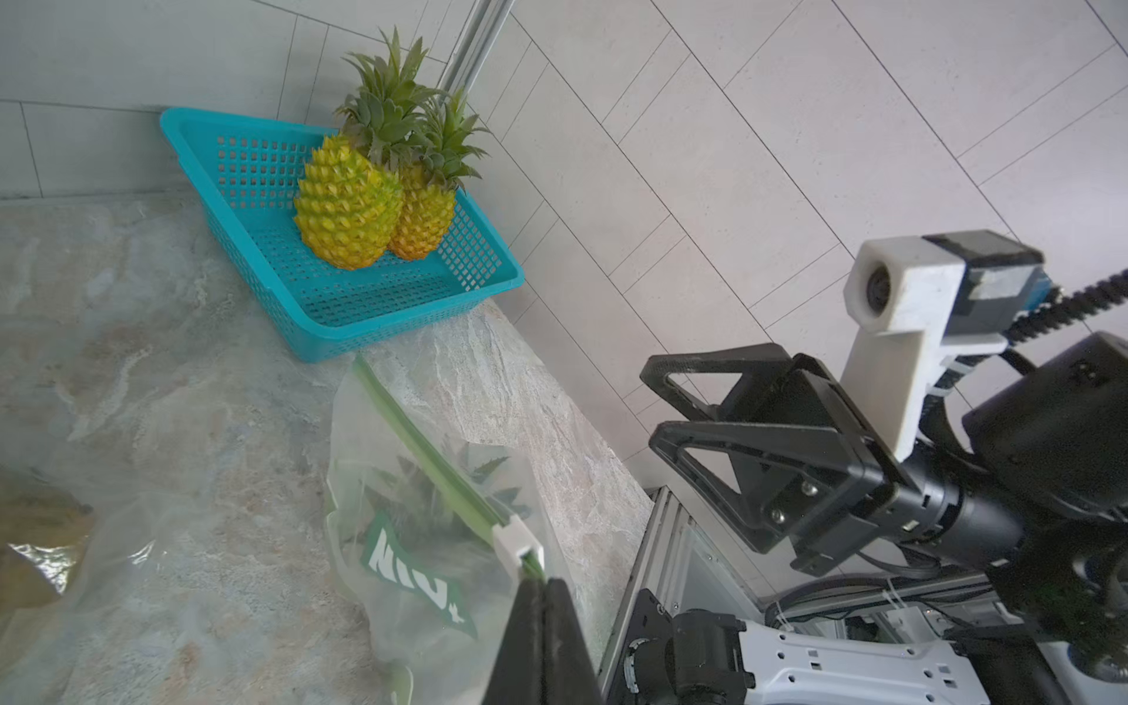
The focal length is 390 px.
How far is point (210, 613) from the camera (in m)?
0.290
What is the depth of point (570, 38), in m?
0.540
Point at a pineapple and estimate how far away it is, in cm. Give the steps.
Pixel: (432, 177)
Endpoints: (410, 259), (464, 104)
Apparent span = sqrt((464 - 410)**2 + (259 - 104)**2) = 164 px
Physical span ~ 20.7 cm
Depth = focal length * physical span / apparent span = 390 * 20.7 / 164 = 49.2 cm
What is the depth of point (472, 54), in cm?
57.6
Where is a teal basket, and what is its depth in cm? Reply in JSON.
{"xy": [335, 309], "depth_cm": 47.5}
